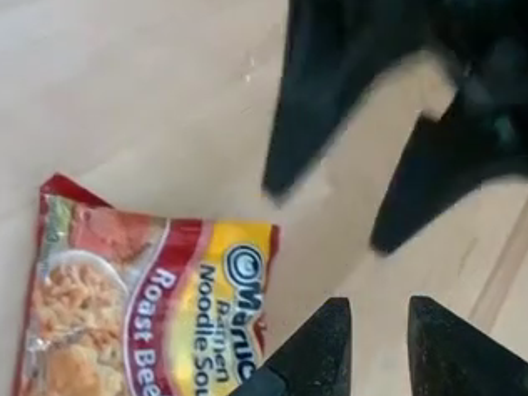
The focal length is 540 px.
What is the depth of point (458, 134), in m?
0.235
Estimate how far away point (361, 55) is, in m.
0.178
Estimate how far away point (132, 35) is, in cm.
32.1
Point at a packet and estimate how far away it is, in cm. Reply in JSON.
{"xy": [107, 331], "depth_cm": 23.5}
